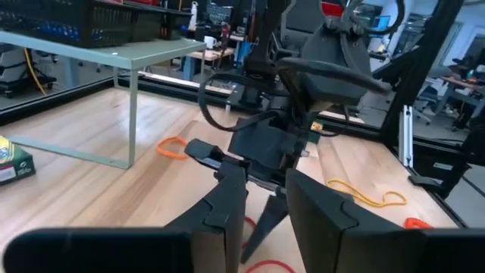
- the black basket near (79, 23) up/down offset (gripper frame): up by 8.4 cm
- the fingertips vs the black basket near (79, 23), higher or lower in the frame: lower
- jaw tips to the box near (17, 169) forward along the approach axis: 15.4 cm
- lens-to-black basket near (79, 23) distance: 26.8 cm
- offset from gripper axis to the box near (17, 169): left by 27.3 cm; down by 7.4 cm
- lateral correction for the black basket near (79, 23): left by 19.3 cm
